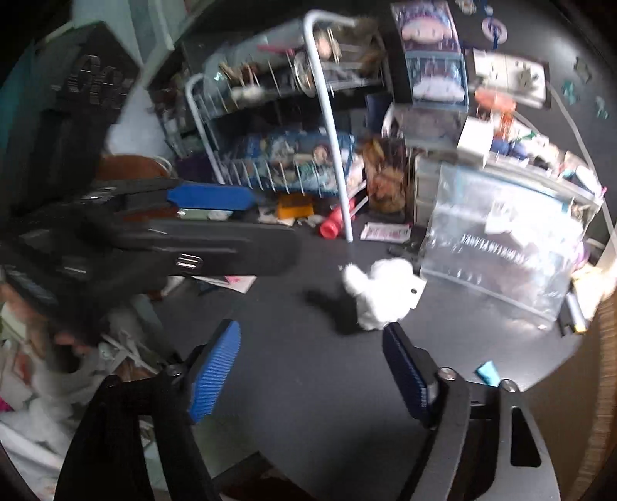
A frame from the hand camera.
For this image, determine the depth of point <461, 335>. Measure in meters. 0.229 meters
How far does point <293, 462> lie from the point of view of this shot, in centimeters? 17.3 centimeters
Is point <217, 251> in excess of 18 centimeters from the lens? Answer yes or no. no
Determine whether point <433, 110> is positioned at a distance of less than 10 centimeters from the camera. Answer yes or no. no
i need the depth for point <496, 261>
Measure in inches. 9.1 inches
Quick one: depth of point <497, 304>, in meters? 0.233 meters
